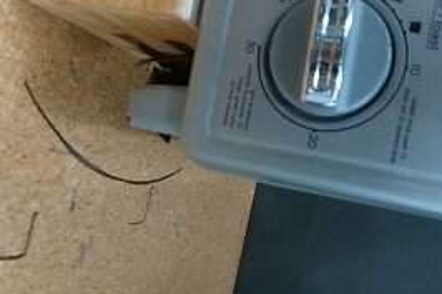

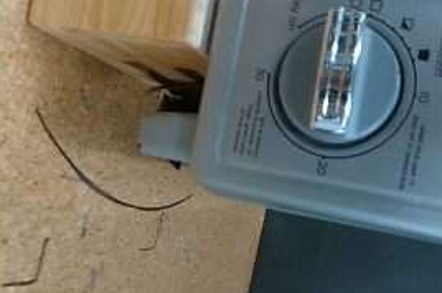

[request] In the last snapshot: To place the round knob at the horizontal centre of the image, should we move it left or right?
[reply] Left
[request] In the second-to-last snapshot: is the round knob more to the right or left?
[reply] Right
